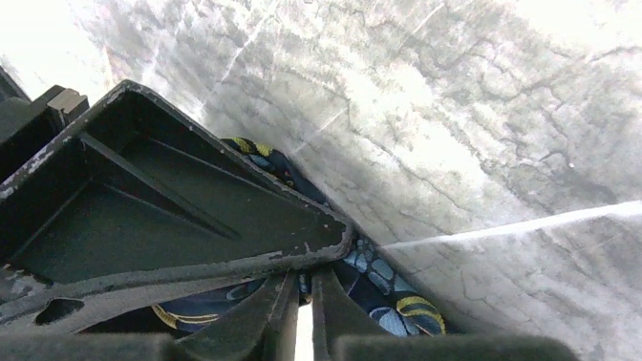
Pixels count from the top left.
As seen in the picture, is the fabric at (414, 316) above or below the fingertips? Below
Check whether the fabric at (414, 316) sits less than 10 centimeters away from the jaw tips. Yes
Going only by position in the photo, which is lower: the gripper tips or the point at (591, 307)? The point at (591, 307)
